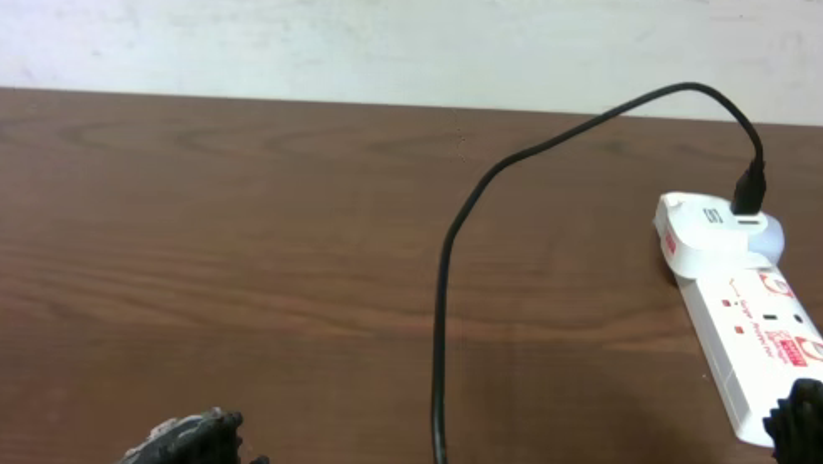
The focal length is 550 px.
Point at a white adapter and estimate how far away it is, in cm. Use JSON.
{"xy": [760, 339], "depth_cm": 28.4}
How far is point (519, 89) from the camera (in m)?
0.586
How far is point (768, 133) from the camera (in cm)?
57.0
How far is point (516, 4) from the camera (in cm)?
53.6
